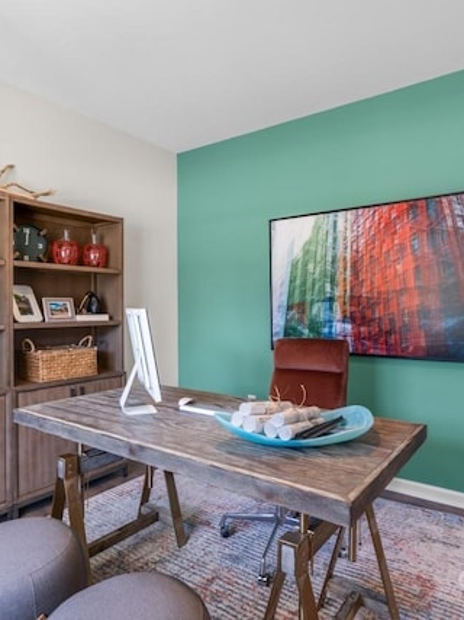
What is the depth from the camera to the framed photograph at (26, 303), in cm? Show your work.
Opposite edges: (27, 285), (27, 322)
True size across the view ≈ 23.5 cm
Size in the image = 322 - 285 = 37 px
Focal length ≈ 420 px
Distance from the camera = focal length * true size / size in the image = 420 * 23.5 / 37 = 266.8 cm
